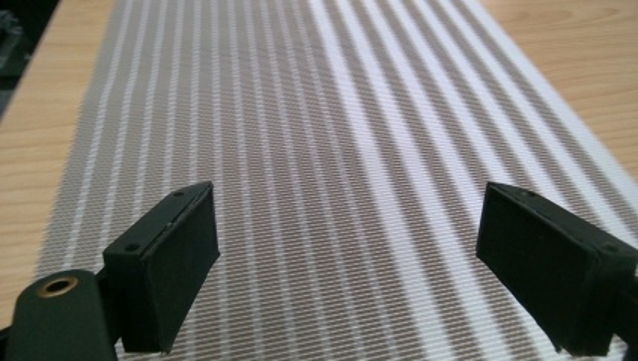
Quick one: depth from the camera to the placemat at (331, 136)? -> 0.187 m.
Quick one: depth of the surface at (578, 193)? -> 0.176 m.
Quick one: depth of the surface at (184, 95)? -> 0.197 m.
